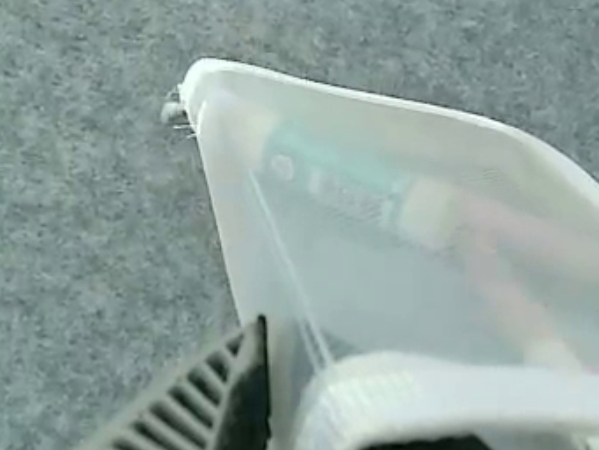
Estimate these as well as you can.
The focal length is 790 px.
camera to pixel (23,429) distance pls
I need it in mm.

~232 millimetres.

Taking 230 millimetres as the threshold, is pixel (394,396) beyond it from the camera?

No.

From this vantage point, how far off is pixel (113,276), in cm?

~25.0 centimetres.

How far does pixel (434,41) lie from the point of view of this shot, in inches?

~11.7 inches.

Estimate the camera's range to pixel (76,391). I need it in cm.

~23.7 centimetres.

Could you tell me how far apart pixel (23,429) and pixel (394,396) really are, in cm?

~16.2 centimetres.

